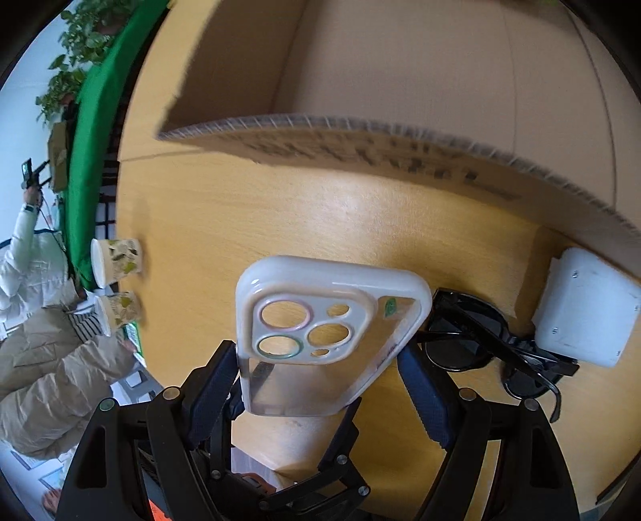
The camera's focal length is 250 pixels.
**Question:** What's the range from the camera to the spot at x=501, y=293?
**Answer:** It's 12.7 centimeters away.

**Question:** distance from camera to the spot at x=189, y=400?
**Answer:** Somewhere near 6.7 centimeters.

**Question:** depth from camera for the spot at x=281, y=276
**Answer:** Close to 7.0 centimeters.

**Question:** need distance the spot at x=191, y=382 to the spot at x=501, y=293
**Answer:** That's roughly 17.4 centimeters.

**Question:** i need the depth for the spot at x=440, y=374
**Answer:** I'd estimate 8.1 centimeters.

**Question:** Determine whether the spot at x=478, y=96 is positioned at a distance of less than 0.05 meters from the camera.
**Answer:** No.

